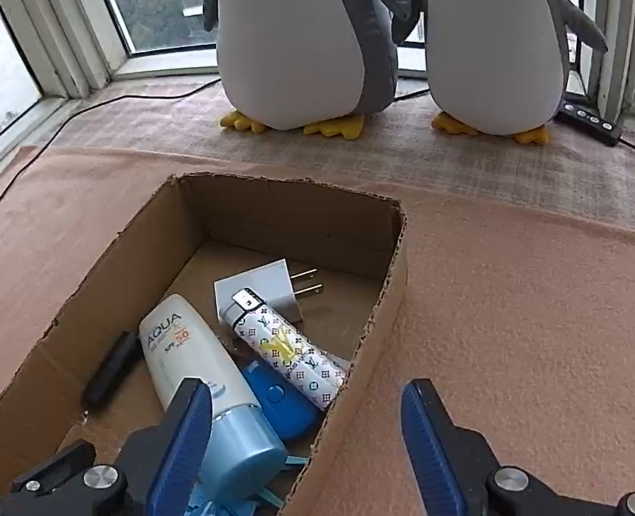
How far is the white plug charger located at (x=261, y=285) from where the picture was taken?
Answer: 26.6 cm
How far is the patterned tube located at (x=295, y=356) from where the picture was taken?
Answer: 22.7 cm
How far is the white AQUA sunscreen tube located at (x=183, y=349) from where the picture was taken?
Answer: 23.7 cm
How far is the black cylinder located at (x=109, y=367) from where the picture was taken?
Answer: 26.2 cm
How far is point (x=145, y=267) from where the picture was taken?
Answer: 29.3 cm
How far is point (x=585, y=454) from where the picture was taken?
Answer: 19.2 cm
